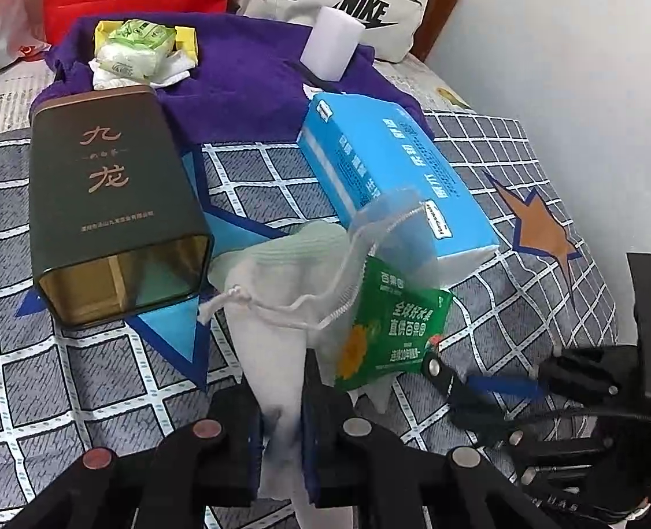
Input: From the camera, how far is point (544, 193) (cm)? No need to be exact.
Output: 46 cm
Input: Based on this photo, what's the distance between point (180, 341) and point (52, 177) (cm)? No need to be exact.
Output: 10 cm
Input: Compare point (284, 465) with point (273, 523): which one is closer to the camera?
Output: point (284, 465)
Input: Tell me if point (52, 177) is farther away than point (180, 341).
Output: no
